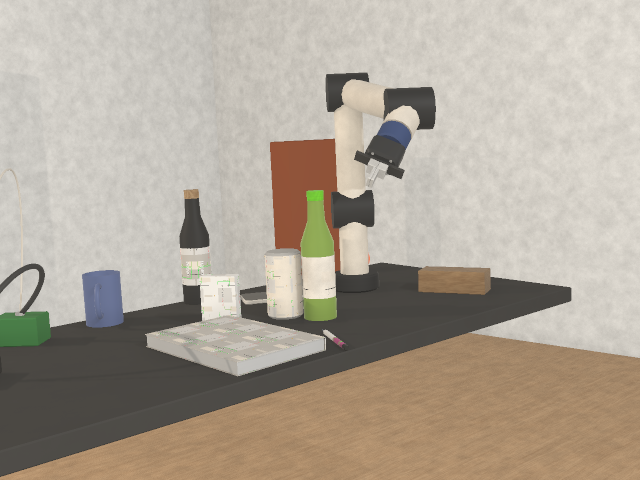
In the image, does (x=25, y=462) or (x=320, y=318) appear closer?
(x=25, y=462)

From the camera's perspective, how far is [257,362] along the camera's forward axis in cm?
112.9

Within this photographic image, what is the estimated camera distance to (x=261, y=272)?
5.059 meters

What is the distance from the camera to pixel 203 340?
1.226 m

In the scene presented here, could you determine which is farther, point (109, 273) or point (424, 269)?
point (424, 269)

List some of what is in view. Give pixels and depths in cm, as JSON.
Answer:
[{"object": "book", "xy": [235, 344], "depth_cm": 119.4}, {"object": "bottle", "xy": [193, 248], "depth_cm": 157.9}]

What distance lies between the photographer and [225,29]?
196.29 inches

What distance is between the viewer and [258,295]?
1.619 m

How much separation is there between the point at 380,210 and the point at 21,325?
318.6cm

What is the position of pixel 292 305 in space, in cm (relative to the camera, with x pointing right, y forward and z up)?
(-5.0, 142.8, -11.9)

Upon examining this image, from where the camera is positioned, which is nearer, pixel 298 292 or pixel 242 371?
pixel 242 371

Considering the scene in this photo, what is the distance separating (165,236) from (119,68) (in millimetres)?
1043

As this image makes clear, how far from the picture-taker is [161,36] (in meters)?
4.782

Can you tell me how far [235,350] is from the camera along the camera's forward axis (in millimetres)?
1160

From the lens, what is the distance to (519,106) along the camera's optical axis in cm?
375.8

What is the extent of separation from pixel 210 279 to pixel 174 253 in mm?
3622

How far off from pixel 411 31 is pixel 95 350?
319.9cm

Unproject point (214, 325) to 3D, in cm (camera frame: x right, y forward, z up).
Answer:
(-17.7, 132.1, -14.3)
